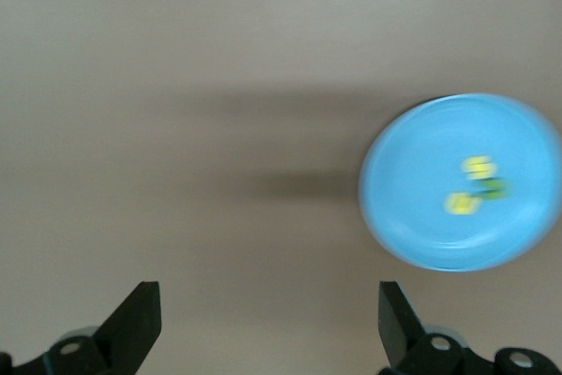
Along the gripper frame's vertical axis, how far is the blue plate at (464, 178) from where the gripper points? Reply in plain English. -> The gripper's vertical error to the blue plate, expressed in its own frame, is 0.9 cm up.
The blue plate left of the gripper? -> No
How much more must the gripper move forward for its fingers to be level with the blue plate? Reply in plain English. -> Moving straight along its axis, the tool tip reaches the level of the blue plate after 23.8 cm.
